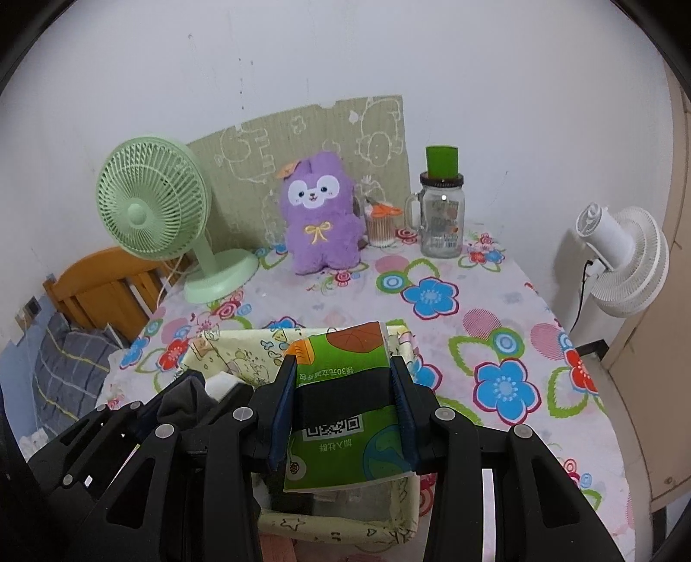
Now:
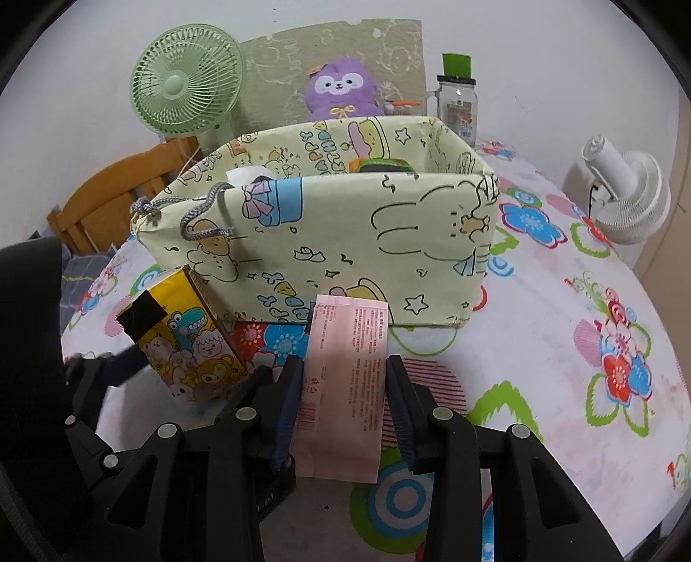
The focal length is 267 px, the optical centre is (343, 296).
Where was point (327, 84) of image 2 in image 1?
[300, 194]
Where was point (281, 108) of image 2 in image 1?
[258, 209]
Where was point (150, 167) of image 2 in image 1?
[135, 263]
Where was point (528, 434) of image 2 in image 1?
on the gripper
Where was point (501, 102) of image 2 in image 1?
[491, 181]
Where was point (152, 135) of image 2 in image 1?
hidden
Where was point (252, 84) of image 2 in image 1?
[226, 183]
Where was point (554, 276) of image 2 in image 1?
hidden
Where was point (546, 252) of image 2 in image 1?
hidden
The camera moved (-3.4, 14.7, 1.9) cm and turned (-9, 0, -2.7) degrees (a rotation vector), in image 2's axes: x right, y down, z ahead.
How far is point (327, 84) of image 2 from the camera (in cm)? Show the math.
In image 1: (300, 194)
Lens distortion: too large to triangulate
Depth ~ 37.7 cm
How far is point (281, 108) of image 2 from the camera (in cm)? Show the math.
In image 1: (258, 209)
Lens distortion: too large to triangulate
Depth ~ 48.0 cm
